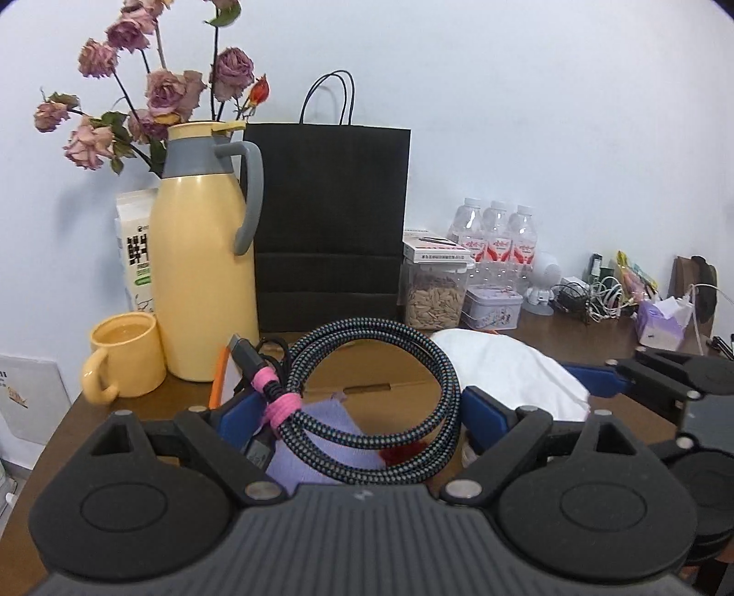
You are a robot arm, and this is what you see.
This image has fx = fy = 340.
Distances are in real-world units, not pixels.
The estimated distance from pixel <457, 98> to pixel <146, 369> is 688 mm.
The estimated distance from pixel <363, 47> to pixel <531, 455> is 666 mm.
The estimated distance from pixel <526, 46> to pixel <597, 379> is 747 mm.
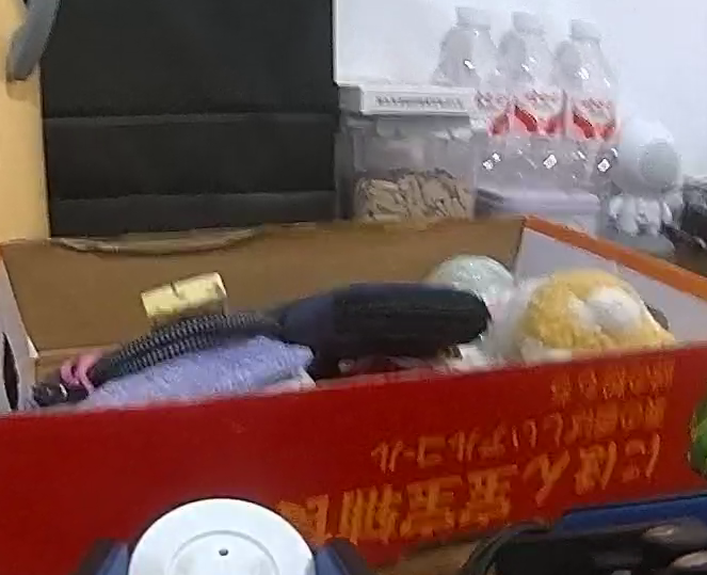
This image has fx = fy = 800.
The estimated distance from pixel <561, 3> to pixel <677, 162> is 202 mm.
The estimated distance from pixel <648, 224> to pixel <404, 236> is 448 mm.
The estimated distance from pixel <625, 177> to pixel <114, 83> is 517 mm.
